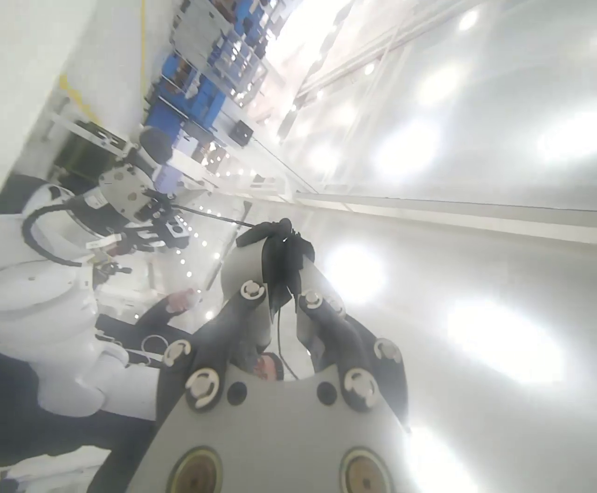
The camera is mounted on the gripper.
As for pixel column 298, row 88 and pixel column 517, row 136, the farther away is pixel column 298, row 88.
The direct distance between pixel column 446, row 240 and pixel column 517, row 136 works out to 5.4 feet.
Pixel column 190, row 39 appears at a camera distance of 12.6 feet.
